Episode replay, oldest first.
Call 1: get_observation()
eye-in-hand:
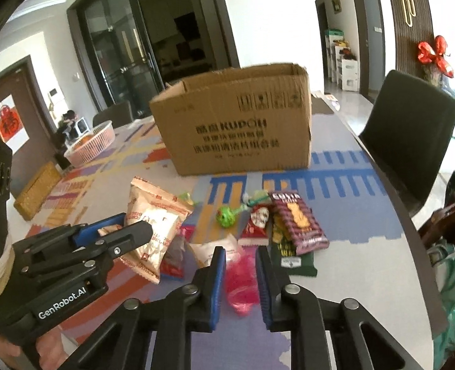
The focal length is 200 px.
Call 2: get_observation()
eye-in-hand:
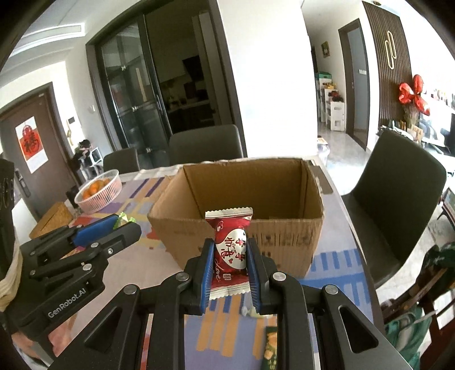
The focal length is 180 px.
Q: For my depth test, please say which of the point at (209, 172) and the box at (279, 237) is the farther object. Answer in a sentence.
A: It's the point at (209, 172).
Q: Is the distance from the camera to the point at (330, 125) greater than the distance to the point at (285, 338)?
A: yes
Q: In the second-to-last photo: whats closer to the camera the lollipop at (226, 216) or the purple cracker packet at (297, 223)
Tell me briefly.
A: The purple cracker packet.
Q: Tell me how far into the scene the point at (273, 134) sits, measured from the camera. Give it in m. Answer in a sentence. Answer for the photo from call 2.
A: It's roughly 1.320 m from the lens.
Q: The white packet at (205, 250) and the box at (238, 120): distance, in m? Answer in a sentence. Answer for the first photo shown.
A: They're about 0.176 m apart.
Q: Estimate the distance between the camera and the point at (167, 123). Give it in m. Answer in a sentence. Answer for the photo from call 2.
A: It's 1.529 m away.
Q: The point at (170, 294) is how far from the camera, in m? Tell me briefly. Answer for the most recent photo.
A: Roughly 0.063 m from the viewpoint.
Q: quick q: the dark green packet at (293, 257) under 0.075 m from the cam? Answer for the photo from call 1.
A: no
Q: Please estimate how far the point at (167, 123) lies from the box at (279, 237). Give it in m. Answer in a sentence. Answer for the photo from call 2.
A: They're about 1.676 m apart.
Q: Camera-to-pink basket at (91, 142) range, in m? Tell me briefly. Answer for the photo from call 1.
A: Approximately 0.597 m.
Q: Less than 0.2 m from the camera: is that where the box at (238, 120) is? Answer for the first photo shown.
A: no
